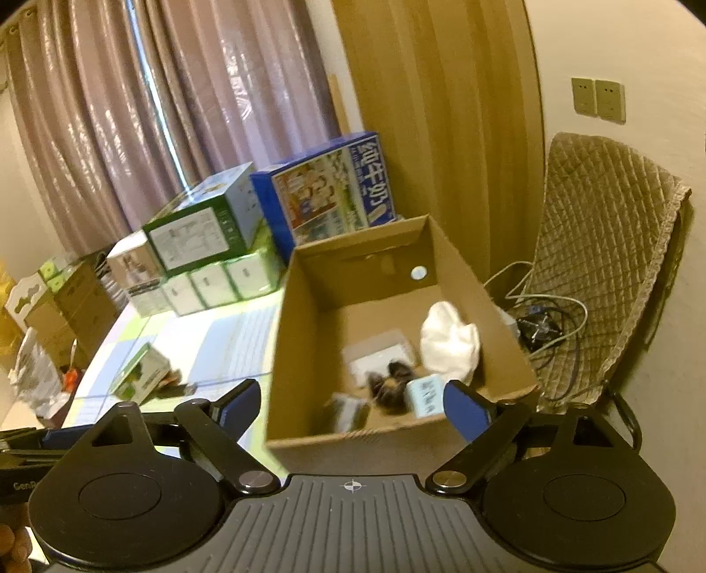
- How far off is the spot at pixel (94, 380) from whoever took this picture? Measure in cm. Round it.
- 55 cm
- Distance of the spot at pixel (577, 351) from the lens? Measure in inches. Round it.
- 28 in
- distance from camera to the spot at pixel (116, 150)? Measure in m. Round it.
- 1.25 m
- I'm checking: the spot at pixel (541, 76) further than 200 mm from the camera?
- yes
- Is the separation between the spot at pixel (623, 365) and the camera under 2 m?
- yes
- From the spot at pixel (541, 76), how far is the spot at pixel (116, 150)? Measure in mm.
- 1847 mm
